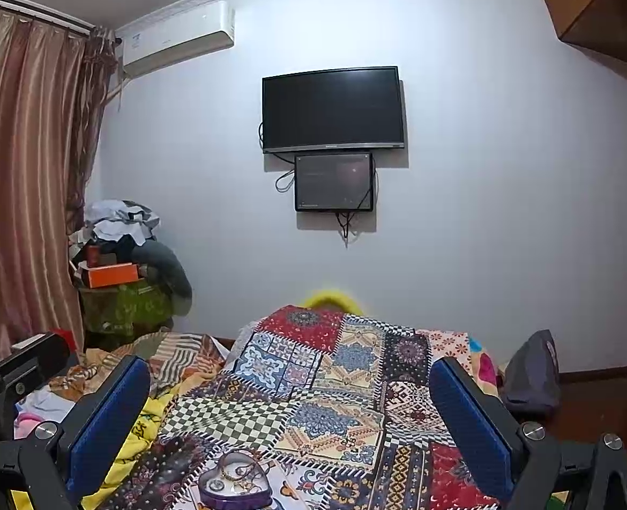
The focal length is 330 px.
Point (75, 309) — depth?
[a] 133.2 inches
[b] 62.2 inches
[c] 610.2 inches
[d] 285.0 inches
b
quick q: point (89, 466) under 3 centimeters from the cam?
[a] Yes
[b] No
b
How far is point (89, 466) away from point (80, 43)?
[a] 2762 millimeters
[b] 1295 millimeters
a
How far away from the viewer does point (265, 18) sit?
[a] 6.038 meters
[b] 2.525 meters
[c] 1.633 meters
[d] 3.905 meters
c
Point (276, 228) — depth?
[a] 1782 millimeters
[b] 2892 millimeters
a
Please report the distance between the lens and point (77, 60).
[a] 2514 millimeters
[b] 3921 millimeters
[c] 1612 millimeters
c
